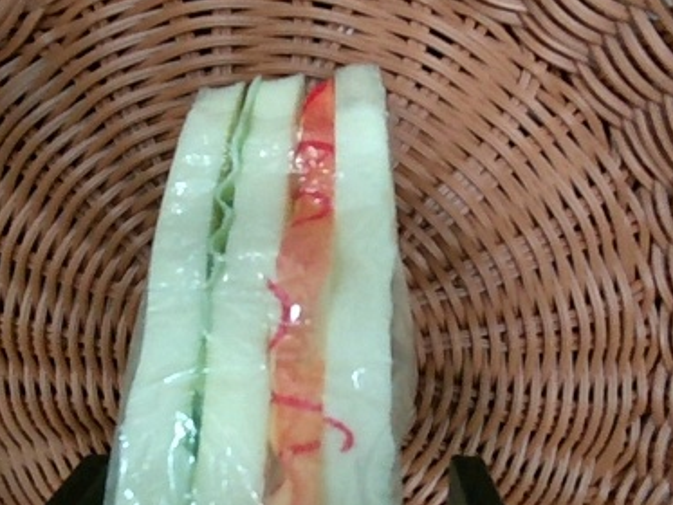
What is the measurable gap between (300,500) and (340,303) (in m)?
0.036

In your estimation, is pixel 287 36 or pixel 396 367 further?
pixel 287 36

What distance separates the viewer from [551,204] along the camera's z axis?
0.185 m

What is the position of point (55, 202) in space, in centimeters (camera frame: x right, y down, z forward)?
(-7.8, -1.4, 19.4)

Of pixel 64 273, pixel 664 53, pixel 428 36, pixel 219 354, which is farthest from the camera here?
pixel 64 273

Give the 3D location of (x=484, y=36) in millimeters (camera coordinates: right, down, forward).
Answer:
(38, -56, 181)

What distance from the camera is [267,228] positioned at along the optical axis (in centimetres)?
14.3

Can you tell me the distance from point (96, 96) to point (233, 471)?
113 mm

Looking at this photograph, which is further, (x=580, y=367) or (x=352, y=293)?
(x=580, y=367)

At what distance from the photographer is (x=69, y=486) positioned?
0.137 m

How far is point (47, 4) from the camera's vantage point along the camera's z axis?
0.178 metres

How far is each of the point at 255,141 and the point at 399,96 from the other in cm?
4.5

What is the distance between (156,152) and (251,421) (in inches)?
3.64

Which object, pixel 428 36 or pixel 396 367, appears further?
pixel 428 36

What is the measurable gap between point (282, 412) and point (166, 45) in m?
0.106

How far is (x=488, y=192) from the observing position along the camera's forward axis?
18.6cm

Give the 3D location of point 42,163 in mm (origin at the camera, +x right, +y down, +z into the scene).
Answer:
(-80, -24, 191)

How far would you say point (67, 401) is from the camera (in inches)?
8.24

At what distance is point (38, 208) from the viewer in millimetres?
195

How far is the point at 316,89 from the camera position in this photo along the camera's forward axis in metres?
0.163

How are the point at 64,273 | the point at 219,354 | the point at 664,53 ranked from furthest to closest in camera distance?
the point at 64,273
the point at 664,53
the point at 219,354

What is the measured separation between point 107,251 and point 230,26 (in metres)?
0.072

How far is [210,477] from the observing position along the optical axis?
0.119 meters
